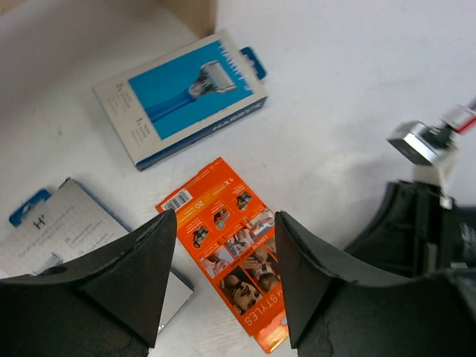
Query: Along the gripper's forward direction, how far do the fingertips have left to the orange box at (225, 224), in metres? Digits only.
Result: 0.082
